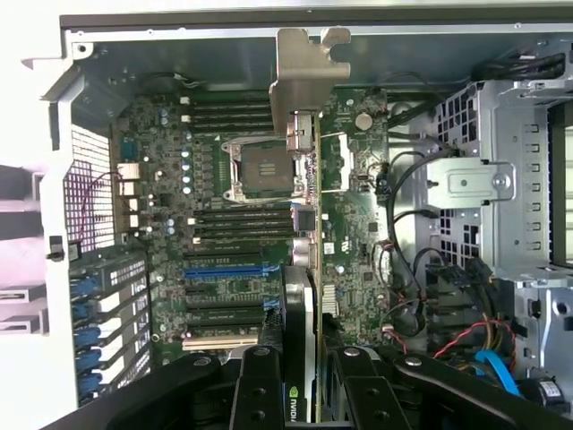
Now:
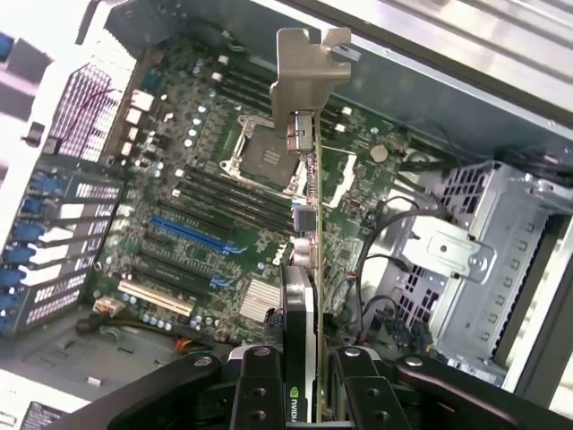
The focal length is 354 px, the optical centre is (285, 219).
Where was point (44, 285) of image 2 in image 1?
[120, 377]
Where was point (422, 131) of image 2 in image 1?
[394, 83]
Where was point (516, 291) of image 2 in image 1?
[547, 191]
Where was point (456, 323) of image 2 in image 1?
[505, 246]
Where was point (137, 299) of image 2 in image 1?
[204, 351]
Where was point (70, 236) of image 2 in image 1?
[120, 324]
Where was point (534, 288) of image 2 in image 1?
[563, 180]
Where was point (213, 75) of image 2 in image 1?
[182, 119]
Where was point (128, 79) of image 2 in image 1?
[108, 158]
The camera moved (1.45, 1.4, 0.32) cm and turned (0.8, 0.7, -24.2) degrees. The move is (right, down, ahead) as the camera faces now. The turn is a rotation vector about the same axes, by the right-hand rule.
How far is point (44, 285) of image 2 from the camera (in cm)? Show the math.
In image 1: (120, 377)
Lens distortion: small
With the camera's turn undone = (120, 377) rotated by (-0.8, -0.7, 24.2) degrees = (62, 300)
Disparity in x = 62 - 44 = 18 px
Pixels from centre = 62 - 285 = -223 px
Depth = (focal length · move right - pixels from centre · move ahead) / disparity = (354 · 1.45 - (-223) · 0.32) / 18 = (513.3 - (-71.36)) / 18 = 584.66 / 18 = 32.5 cm
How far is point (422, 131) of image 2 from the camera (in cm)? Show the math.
In image 1: (394, 83)
Lens distortion: small
With the camera's turn undone = (394, 83) rotated by (-0.8, -0.7, 24.2) degrees = (434, 144)
Disparity in y = 144 - 131 = 13 px
Pixels from centre = 144 - 219 = -75 px
Depth = (focal length · move down - pixels from centre · move ahead) / disparity = (354 · 1.4 - (-75) · 0.32) / 13 = (495.6 - (-24)) / 13 = 519.6 / 13 = 40.0 cm
